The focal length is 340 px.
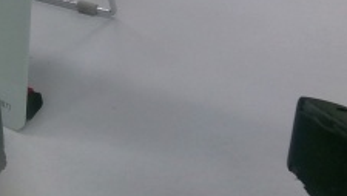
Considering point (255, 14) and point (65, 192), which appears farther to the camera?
point (255, 14)

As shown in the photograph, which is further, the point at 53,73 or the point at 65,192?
the point at 53,73

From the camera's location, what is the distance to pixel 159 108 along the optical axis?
21.3 centimetres

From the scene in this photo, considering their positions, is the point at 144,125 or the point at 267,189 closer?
the point at 267,189

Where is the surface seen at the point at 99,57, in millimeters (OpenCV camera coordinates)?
(-56, -30, 248)

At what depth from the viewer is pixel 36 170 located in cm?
16.8

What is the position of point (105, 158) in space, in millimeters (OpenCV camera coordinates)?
(-37, 33, 179)

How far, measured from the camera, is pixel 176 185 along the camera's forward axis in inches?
6.75

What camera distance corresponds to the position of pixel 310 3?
0.341m

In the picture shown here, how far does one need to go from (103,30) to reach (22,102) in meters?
0.121

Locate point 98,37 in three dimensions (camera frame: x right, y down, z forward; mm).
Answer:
(-62, -49, 268)

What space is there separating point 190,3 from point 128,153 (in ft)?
0.614

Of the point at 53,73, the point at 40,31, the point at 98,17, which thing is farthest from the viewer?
the point at 98,17

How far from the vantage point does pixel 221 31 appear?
0.944 ft

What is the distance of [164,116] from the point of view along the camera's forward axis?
0.208 meters

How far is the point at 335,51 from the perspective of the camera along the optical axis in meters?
0.280

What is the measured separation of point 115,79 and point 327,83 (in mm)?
145

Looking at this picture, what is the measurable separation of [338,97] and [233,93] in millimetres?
67

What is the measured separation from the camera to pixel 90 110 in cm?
20.6

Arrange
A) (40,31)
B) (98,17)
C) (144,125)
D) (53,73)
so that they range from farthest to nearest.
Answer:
(98,17), (40,31), (53,73), (144,125)

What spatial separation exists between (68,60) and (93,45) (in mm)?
27

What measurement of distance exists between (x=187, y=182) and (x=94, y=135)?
59 millimetres

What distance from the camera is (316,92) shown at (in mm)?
240
